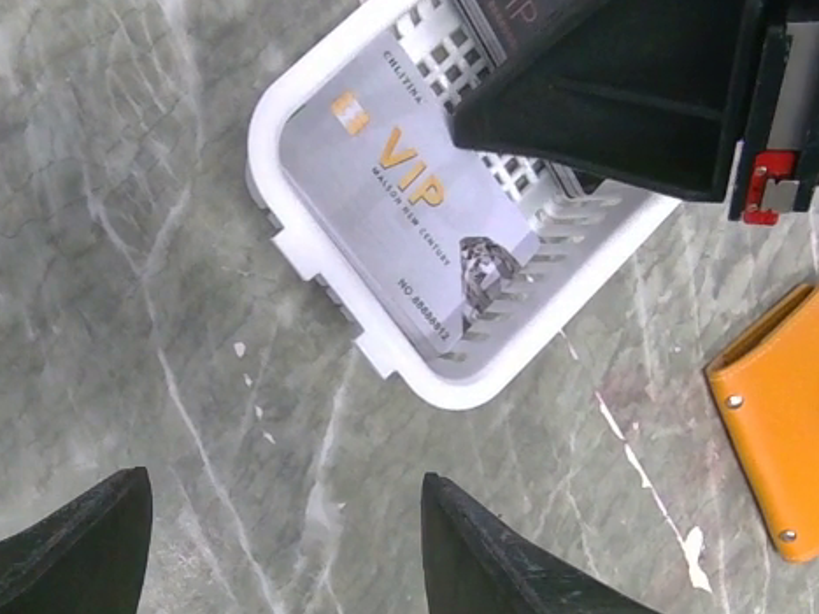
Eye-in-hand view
- fingertip plane to the white basket seen at (593, 228): 11.6 centimeters
- the card holder seen at (800, 388) left/right of gripper: right
- the silver-grey credit card seen at (413, 207) horizontal side vs hand: right
- gripper lateral delta to the white basket seen at (593, 228): right by 9.4 centimeters
- sensor-to-silver-grey credit card seen at (413, 207) distance: 23.3 centimeters
